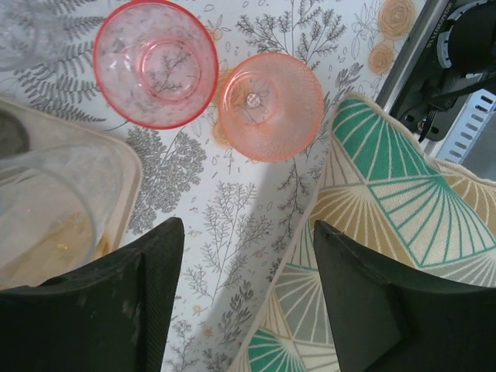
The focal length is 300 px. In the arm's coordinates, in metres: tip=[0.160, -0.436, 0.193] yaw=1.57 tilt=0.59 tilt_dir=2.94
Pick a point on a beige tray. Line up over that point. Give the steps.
Beige tray: pixel (49, 131)
Where the gripper would land: (226, 155)
Offset right in the picture ≈ -0.170 m
Offset up in the picture ≈ 0.030 m
Picture right, in the arm's axes = (cos(yaw), sin(yaw)) = (cos(1.57), sin(1.57)) = (0.001, 1.000)
Picture up, in the arm's axes = (-sin(yaw), cos(yaw)) = (-1.000, 0.001)
Move = offset right × picture right + offset up × picture up = -0.170 × (0.001, 1.000) + 0.030 × (-1.000, 0.001) = (-0.030, -0.170) m
Target = tip + move = (0.160, -0.436) + (-0.030, -0.170) = (0.130, -0.606) m
Distance to move = √((-0.030)² + (-0.170)²) = 0.173 m
Lined up before the move (within 0.02 m)? 0.173 ≥ 0.02, so no
